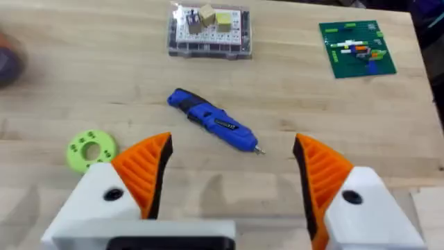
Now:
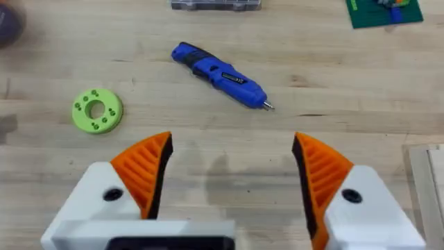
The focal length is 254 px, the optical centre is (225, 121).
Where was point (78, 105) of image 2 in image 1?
[74, 146]
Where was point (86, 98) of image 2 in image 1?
[82, 139]
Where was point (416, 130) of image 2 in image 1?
[397, 173]
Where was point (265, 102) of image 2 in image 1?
[256, 146]
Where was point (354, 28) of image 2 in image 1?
[336, 78]
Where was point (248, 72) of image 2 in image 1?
[239, 118]
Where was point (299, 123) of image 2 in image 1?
[289, 166]
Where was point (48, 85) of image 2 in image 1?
[44, 125]
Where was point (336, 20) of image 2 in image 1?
[320, 70]
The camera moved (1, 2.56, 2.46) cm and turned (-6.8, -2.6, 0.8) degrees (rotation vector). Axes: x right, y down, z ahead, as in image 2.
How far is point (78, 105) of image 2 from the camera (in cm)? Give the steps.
In image 1: (74, 146)
Lens distortion: small
Corrected for the turn = (74, 146) rotated by (6.8, 2.6, -0.8) degrees = (90, 117)
Disparity in x = 90 − 78 = 12 px
Pixels from centre = 90 − 225 = -135 px
Depth = (focal length × move right − pixels from centre × move ahead) ÷ disparity = (254 × 1 − (-135) × 2.46) ÷ 12 = (254 − (-332.1)) ÷ 12 = 586.1 ÷ 12 = 48.8 cm
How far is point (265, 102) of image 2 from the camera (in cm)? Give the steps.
In image 1: (256, 146)
Lens distortion: small
Corrected for the turn = (256, 146) rotated by (6.8, 2.6, -0.8) degrees = (268, 115)
Disparity in y = 115 − 102 = 13 px
Pixels from centre = 115 − 121 = -6 px
Depth = (focal length × move down − pixels from centre × move ahead) ÷ disparity = (254 × 2.56 − (-6) × 2.46) ÷ 13 = (650.24 − (-14.76)) ÷ 13 = 665 ÷ 13 = 51.2 cm
